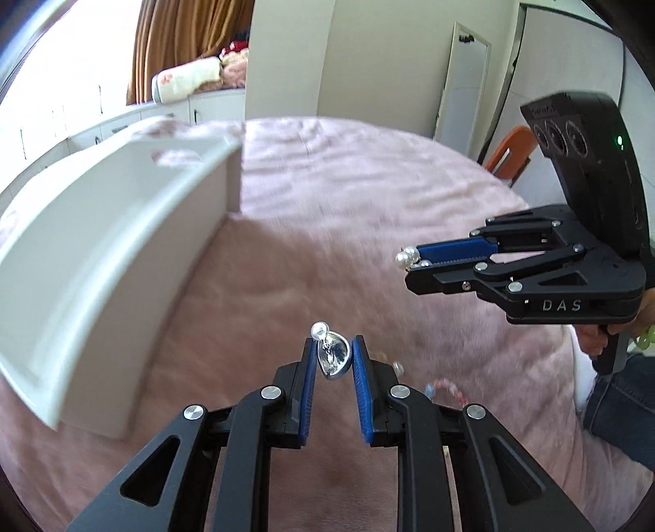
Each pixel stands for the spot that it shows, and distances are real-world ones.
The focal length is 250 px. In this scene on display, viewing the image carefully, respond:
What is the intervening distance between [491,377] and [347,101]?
1456mm

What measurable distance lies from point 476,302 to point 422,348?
105mm

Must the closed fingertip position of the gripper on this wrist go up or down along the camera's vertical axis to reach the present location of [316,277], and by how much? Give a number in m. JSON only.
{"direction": "up", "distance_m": 0.040}

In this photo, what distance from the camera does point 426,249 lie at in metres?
0.162

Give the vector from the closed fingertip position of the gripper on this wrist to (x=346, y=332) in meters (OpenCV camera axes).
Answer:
(0.015, 0.009, 0.089)

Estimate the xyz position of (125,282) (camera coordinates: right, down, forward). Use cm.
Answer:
(-11.9, 0.0, 11.0)

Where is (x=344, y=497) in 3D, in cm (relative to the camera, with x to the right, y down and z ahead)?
(1.0, 14.9, 12.6)

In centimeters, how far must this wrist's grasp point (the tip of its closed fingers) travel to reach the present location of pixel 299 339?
7.9

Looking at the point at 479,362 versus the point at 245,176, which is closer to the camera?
the point at 479,362

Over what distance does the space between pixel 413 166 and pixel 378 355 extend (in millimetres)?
470

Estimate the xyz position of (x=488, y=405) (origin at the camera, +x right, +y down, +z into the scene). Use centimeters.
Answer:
(15.8, 12.2, 19.2)

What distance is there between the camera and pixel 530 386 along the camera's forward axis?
0.657ft

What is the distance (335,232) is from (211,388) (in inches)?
8.74

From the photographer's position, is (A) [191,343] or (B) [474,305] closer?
(A) [191,343]

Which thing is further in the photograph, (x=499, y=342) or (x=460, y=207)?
(x=460, y=207)

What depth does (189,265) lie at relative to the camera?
217mm

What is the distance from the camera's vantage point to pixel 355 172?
1.433 ft

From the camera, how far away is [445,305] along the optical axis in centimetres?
25.9

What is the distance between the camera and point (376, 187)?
406 mm

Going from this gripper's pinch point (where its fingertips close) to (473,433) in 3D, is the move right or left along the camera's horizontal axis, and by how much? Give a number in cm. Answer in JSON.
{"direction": "right", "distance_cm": 4.0}

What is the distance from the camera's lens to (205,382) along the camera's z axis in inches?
6.32

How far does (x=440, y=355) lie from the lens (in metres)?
0.221

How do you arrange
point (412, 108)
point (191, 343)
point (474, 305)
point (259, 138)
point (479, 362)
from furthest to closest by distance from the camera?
point (412, 108) → point (259, 138) → point (474, 305) → point (479, 362) → point (191, 343)

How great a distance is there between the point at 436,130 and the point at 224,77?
1418 mm

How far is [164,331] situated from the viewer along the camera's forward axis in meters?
0.176

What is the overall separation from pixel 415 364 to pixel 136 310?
22.9 centimetres

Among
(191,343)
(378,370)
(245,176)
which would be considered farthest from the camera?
(245,176)
